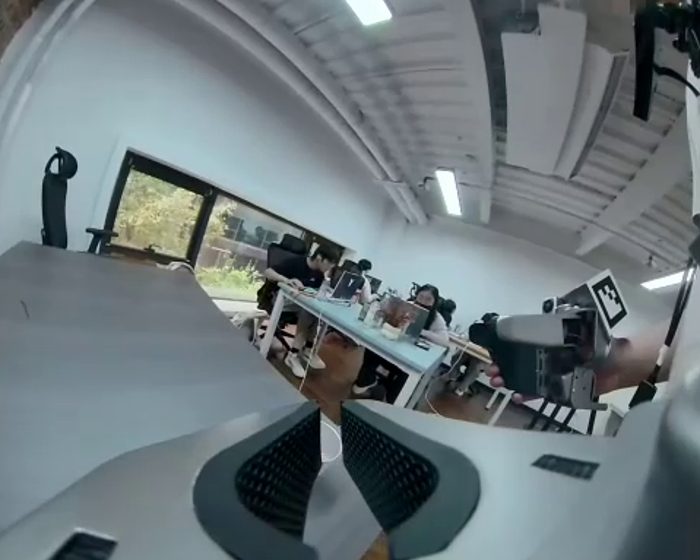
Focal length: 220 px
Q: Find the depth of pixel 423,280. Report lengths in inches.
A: Pixel 423,280 appears at a camera distance of 165.5 inches.
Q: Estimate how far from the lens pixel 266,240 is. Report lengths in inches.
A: Relative to the camera, pixel 266,240 sits at a depth of 97.8 inches.
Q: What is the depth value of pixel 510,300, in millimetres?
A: From the lens, pixel 510,300 is about 3398 millimetres away.
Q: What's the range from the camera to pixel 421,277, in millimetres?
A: Seen from the camera, pixel 421,277 lies at a depth of 4229 millimetres.
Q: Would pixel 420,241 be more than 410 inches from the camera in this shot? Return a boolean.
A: False
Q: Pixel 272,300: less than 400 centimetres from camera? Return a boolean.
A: True
